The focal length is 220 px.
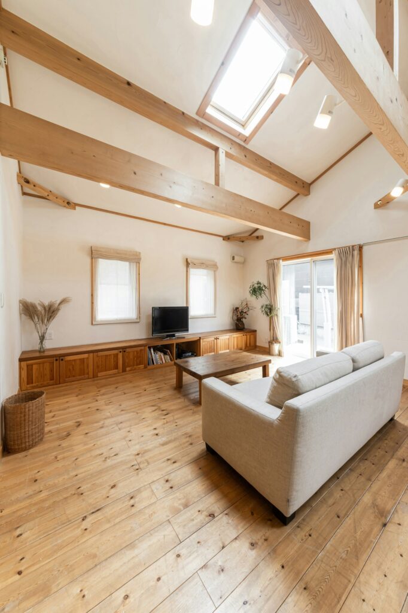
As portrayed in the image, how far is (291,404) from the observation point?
1188 millimetres

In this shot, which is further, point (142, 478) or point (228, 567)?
point (142, 478)

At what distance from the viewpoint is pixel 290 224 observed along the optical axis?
399cm

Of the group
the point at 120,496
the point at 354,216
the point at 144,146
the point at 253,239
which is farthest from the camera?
the point at 253,239

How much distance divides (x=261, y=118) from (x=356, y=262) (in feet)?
8.53

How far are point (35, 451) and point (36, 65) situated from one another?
3.48m

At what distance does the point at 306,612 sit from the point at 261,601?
179 millimetres

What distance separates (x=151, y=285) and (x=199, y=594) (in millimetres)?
3994

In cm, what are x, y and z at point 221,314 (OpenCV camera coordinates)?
(42, 20, 555)

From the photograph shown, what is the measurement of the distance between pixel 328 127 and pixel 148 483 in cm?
480

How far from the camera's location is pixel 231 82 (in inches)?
108

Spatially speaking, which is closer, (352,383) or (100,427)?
(352,383)

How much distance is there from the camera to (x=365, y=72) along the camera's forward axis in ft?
4.11

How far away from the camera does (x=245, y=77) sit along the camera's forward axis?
108 inches

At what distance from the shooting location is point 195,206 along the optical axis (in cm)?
276

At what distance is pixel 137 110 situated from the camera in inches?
95.7

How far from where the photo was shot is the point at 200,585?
3.31ft

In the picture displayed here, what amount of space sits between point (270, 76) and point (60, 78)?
2380mm

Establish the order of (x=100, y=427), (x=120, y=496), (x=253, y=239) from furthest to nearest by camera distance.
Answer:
(x=253, y=239)
(x=100, y=427)
(x=120, y=496)

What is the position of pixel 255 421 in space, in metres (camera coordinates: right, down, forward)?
(0.32, 0.71, 1.38)

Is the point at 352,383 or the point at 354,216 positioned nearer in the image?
the point at 352,383

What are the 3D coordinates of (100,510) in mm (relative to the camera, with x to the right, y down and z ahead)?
(-641, 1263, 1382)

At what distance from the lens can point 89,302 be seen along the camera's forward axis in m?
3.83
